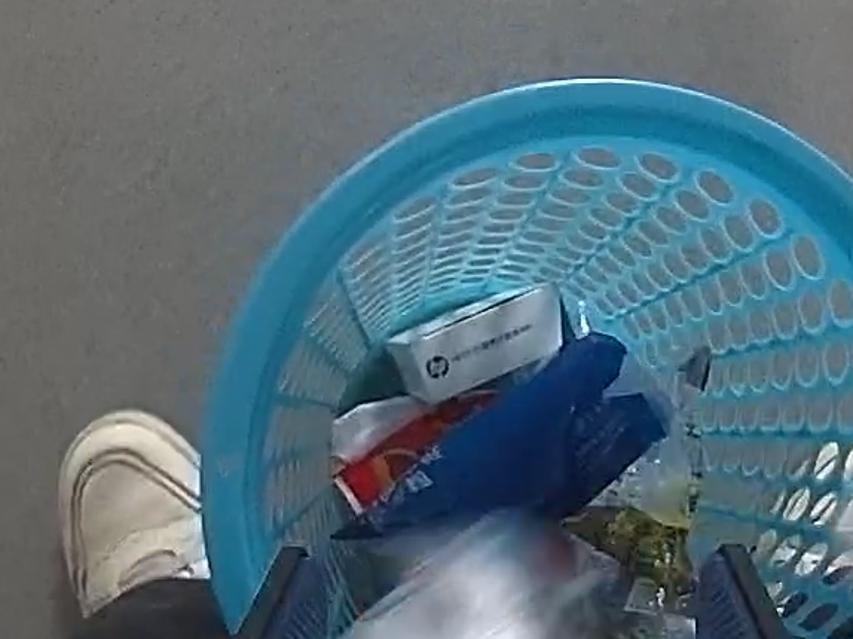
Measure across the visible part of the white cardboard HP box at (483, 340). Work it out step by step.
Real size ≈ 8.2 cm
Opposite edges: (398, 375), (559, 311)
Size in the image = sqrt((559 - 398)^2 + (375 - 311)^2) = 173 px
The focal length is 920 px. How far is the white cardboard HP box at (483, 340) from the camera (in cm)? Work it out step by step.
Depth = focal length * real size / size in the image = 920 * 8.2 / 173 = 43.6 cm
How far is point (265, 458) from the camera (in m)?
0.277
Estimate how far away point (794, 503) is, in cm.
38.4
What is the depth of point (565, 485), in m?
0.374
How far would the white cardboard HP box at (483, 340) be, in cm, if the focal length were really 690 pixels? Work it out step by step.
Depth = focal length * real size / size in the image = 690 * 8.2 / 173 = 32.7 cm
